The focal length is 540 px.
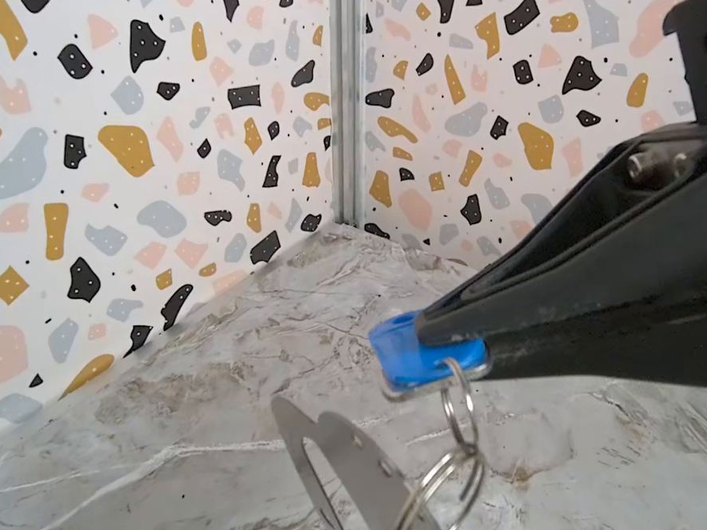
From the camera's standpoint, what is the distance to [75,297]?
1.760 feet

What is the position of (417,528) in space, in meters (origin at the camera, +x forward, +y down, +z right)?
(0.102, 0.047, 0.012)

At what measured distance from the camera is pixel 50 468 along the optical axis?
1.495 feet

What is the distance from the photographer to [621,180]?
133 millimetres

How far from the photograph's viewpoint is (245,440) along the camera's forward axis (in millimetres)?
475

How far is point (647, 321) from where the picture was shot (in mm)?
100

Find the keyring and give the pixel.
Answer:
(357, 460)

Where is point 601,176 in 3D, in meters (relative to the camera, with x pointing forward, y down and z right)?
(0.136, -0.021, 0.065)

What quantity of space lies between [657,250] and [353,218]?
774 mm

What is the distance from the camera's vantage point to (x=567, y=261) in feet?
0.34

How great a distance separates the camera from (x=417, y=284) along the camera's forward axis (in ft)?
2.21

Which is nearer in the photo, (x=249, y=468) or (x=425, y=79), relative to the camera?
(x=249, y=468)

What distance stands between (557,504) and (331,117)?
0.56 metres

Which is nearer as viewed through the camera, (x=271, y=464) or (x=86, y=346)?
(x=271, y=464)

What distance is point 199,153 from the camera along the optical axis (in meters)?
0.61

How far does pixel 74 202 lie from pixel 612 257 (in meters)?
0.52

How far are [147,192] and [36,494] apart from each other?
27.5 cm

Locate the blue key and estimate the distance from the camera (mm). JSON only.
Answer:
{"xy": [419, 356], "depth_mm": 115}

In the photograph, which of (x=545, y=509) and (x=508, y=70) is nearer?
(x=545, y=509)
